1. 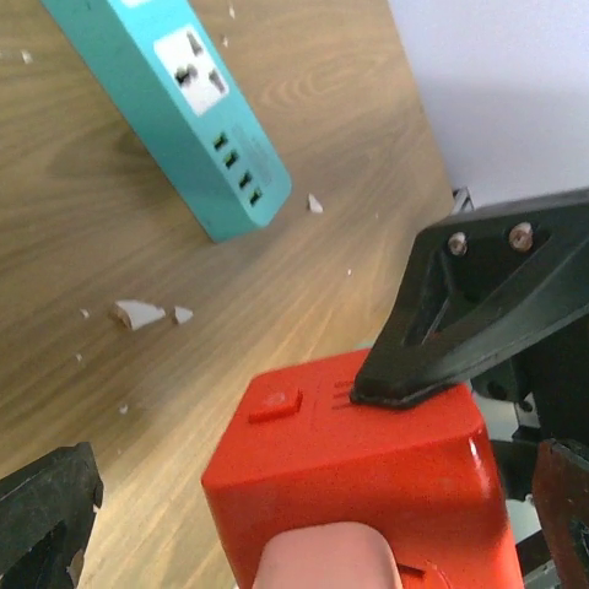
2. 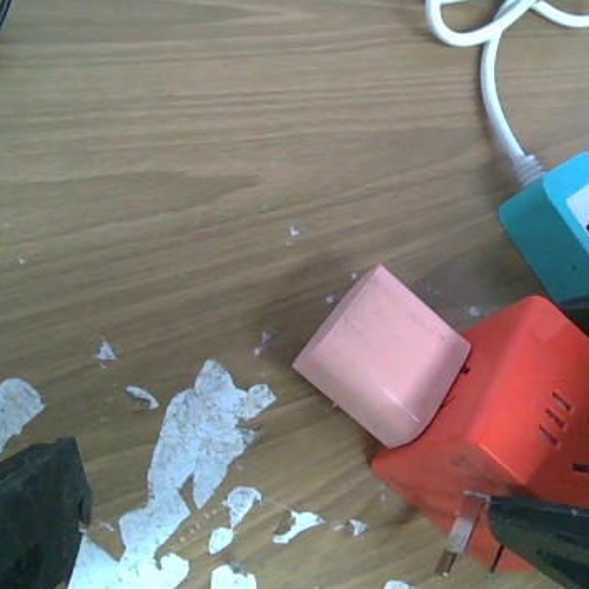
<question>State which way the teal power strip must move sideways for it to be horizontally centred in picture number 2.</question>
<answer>Left</answer>
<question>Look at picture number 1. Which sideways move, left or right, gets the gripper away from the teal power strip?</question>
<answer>Right</answer>
